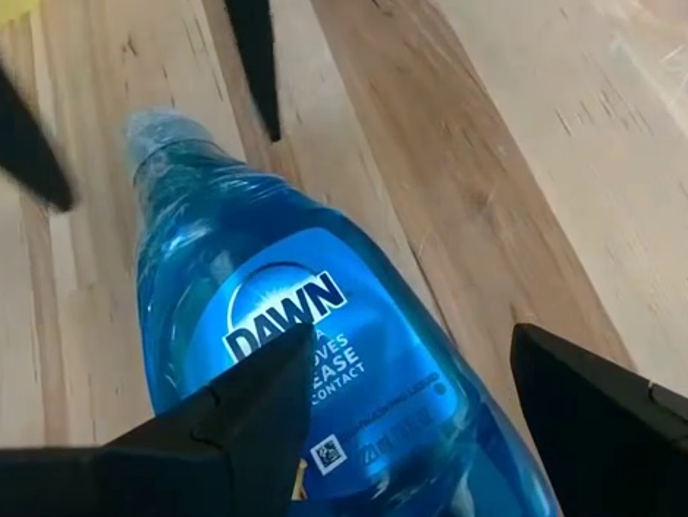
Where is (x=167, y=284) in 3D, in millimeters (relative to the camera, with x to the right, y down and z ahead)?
(-44, 6, 122)

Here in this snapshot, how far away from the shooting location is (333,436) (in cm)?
10.3

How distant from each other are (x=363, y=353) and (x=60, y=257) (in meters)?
0.166

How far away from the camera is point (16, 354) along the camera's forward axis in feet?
0.671

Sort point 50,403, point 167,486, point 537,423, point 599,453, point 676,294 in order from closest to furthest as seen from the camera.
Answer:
point 167,486
point 599,453
point 537,423
point 676,294
point 50,403

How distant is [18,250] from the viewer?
218mm

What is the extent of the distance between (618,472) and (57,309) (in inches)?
8.41

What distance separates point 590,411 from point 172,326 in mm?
93

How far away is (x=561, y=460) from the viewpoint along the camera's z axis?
0.269 ft

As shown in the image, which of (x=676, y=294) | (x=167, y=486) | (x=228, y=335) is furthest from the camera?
(x=676, y=294)

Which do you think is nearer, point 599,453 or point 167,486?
point 167,486

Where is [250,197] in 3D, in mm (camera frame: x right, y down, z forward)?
(-25, -16, 128)

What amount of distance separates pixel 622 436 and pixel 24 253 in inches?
9.34

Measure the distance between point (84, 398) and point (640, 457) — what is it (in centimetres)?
19.5

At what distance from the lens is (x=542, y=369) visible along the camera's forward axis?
8.8cm

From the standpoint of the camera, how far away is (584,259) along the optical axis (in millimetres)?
156

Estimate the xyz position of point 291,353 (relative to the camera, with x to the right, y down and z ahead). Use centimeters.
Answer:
(-1.0, 1.8, 8.9)

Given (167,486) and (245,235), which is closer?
(167,486)

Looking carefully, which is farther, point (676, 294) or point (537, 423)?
point (676, 294)

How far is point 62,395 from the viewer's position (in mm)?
195

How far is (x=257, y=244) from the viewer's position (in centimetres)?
11.9

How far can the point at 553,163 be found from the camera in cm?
16.6
